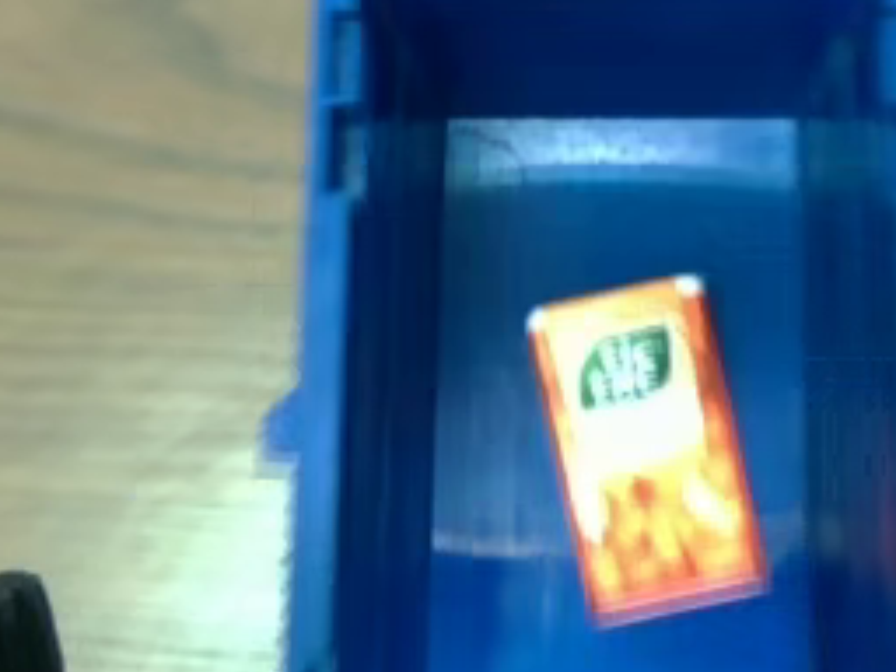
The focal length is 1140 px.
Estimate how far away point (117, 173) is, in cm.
26.7
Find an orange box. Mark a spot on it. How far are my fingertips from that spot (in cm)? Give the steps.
Where the fingertips would meet: pixel (564, 657), depth: about 9.6 cm
Orange box: pixel (642, 456), depth: about 22.1 cm
Forward = object depth - fingertip depth = 22.1 - 9.6 = 12.5 cm
Right of the fingertips: about 1.6 cm
Down from the fingertips: about 0.7 cm
Total distance = sqrt(forward^2 + right^2 + down^2) = sqrt(12.5^2 + 1.6^2 + 0.7^2) = 12.6 cm
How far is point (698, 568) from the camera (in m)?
0.216
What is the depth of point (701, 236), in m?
0.254
